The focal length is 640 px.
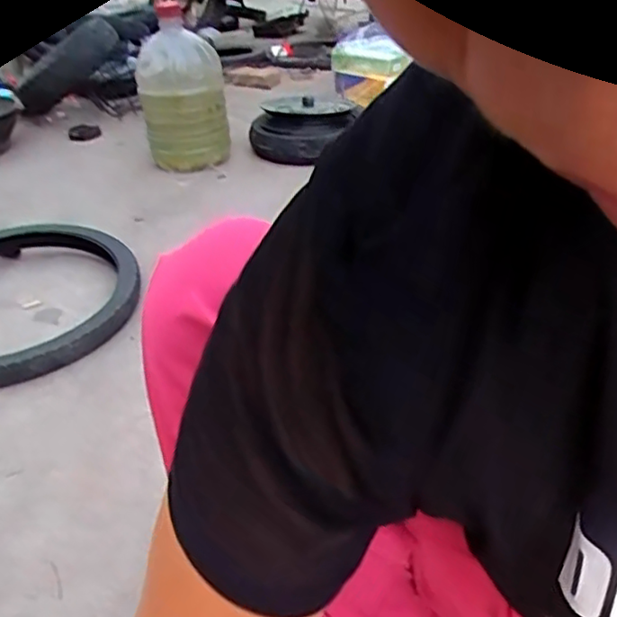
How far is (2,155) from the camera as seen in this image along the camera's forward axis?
2.05 metres

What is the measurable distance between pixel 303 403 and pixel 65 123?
2.54 metres

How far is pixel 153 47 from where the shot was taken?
1635 millimetres

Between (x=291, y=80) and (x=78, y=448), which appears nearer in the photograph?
(x=78, y=448)

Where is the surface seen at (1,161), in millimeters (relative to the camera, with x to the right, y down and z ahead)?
(-958, -459, 2000)

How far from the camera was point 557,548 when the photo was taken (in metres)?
0.24

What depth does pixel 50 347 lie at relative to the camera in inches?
40.09

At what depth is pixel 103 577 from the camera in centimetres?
72.0

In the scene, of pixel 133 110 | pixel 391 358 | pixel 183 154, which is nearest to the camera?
pixel 391 358

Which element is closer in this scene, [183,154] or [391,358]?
[391,358]

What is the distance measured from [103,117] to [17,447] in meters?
1.74

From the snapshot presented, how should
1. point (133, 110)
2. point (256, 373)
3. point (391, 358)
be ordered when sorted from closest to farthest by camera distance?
point (391, 358) < point (256, 373) < point (133, 110)

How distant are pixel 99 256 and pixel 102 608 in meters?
0.80

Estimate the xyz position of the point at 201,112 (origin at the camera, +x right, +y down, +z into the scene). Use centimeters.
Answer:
(-27.2, -49.5, 162.4)

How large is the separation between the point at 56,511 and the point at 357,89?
1.62 m

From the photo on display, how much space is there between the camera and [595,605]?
228mm

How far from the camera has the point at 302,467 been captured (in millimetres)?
215

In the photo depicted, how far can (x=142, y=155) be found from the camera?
2341 mm

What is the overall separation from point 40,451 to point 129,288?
366mm

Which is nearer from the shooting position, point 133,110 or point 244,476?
point 244,476

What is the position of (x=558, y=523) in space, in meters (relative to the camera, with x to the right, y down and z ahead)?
(0.089, 0.077, 0.229)

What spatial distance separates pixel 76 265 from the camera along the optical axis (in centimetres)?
128.2

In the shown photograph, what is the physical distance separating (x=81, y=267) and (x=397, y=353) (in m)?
1.20
